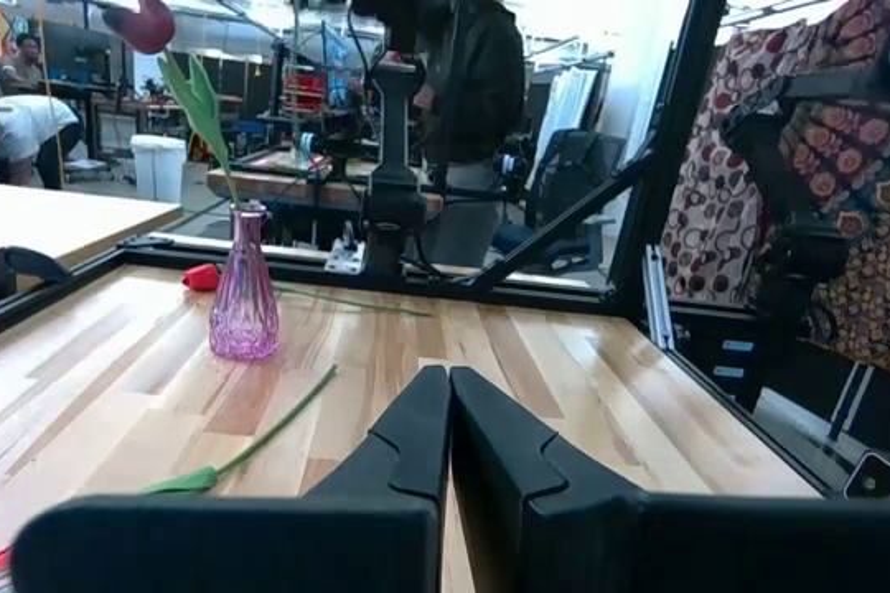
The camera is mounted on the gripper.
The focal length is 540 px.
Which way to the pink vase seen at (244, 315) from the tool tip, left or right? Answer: left
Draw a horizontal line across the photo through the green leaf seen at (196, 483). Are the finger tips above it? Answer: yes
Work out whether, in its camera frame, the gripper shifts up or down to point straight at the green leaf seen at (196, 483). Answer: down
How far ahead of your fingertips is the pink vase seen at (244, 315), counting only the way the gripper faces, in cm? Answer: ~39.0 cm
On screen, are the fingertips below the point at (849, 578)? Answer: no
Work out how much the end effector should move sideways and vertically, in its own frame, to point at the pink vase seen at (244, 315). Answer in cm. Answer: left: 16.8 cm; down: 13.7 cm
